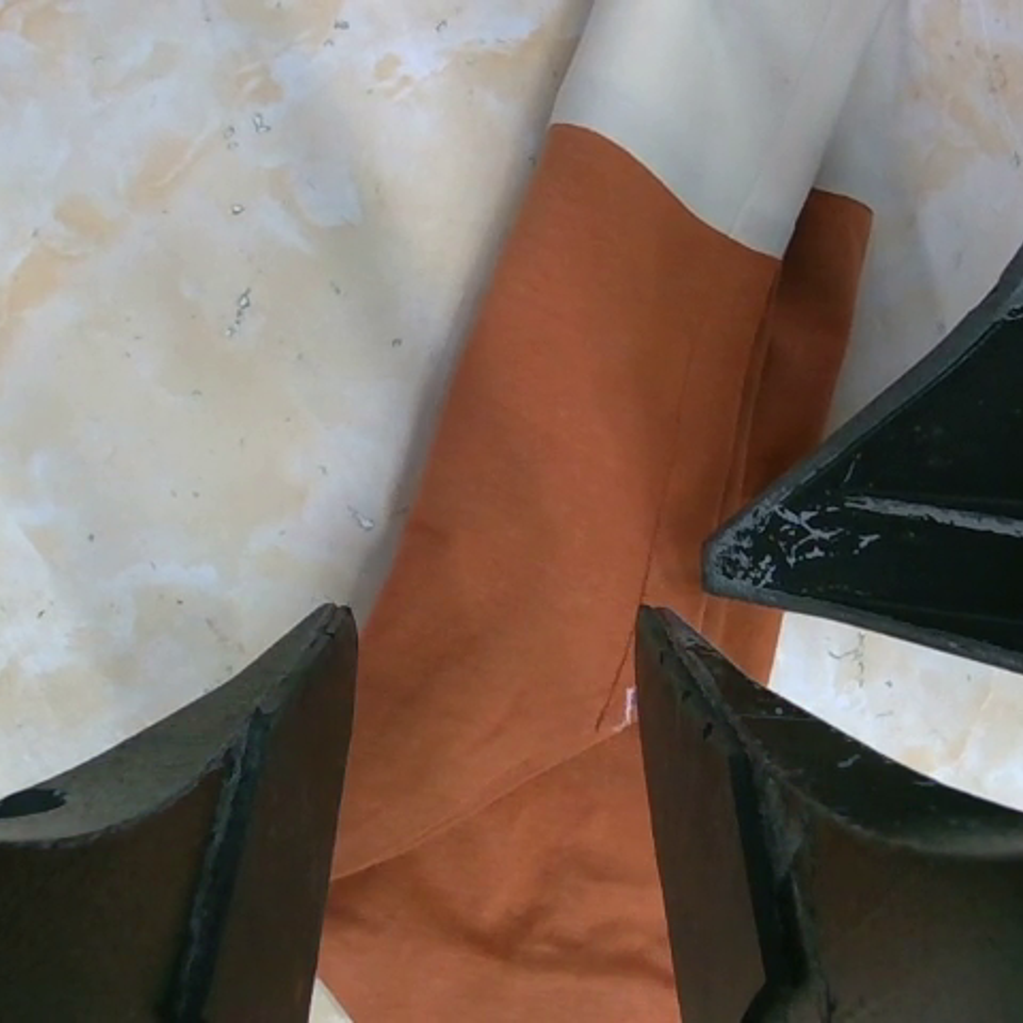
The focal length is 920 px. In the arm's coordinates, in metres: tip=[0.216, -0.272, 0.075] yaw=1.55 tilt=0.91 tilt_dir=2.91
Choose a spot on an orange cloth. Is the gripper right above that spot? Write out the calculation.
Orange cloth: pixel (638, 403)
Going straight down, the gripper lands at: (436, 605)
Gap right in the image ≈ 0.045 m
Gap up in the image ≈ 0.044 m
Image right, in the arm's axes = (cos(yaw), sin(yaw)) = (cos(1.55), sin(1.55)) = (0.021, 1.000)
Image up, in the arm's axes = (-sin(yaw), cos(yaw)) = (-1.000, 0.021)
Move = gap right · image right + gap up · image up = 0.045 · (0.021, 1.000) + 0.044 · (-1.000, 0.021) = (-0.043, 0.046) m
New position = tip + move = (0.216, -0.272) + (-0.043, 0.046) = (0.173, -0.226) m
Length of the move = √((-0.043)² + 0.046²) = 0.063 m
Lined up (within 0.02 m)? 0.063 ≥ 0.02, so no
